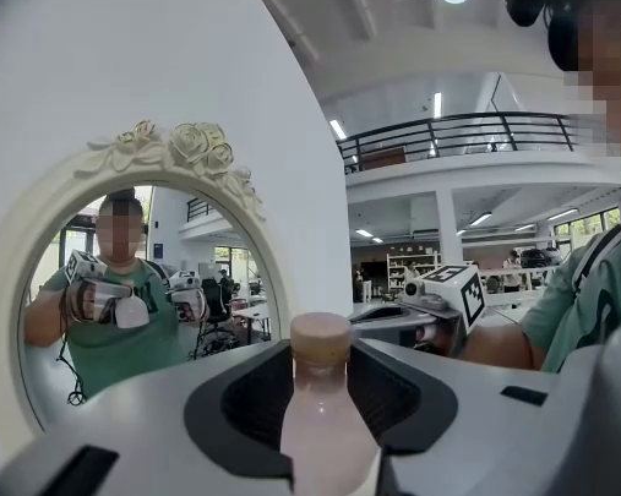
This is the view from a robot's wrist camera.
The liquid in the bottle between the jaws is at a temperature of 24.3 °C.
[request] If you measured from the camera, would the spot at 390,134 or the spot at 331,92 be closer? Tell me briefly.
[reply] The spot at 390,134, by the look of it.
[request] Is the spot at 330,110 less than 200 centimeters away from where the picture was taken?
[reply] no
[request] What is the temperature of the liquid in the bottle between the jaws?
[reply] 24.3 °C
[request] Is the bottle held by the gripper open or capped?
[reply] Capped
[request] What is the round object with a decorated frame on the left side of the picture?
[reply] A mirror
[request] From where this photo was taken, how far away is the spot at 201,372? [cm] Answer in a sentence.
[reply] It's roughly 6.7 centimeters from the lens.
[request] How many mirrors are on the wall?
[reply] One
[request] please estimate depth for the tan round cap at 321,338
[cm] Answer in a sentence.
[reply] I'd say 9.7 centimeters.
